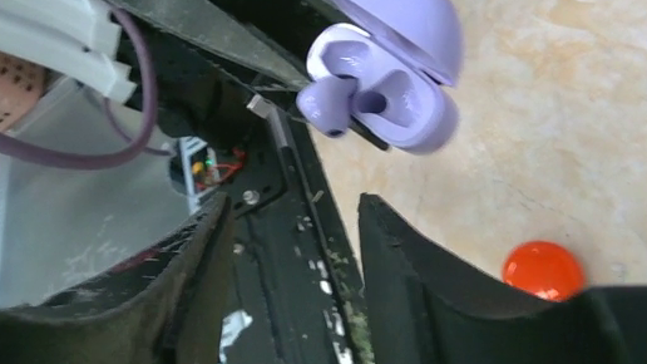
Q: If I drew a straight line from the lilac charging case at pixel 405,49 to the lilac earbud at pixel 325,101, how long would it be?
A) 2.5 cm
B) 12.6 cm
C) 4.2 cm
D) 7.3 cm
A: A) 2.5 cm
Q: How far off is the lilac earbud at pixel 325,101 from whoever took this picture?
A) 25.2 cm
B) 94.6 cm
C) 13.0 cm
D) 48.9 cm
A: C) 13.0 cm
Q: I want to know how far the lilac charging case at pixel 405,49 is from the camera.
A) 12.5 cm
B) 19.8 cm
A: A) 12.5 cm
Q: how wide would u say the lilac earbud at pixel 325,101 is
Answer in centimeters.
A: 1.5 cm
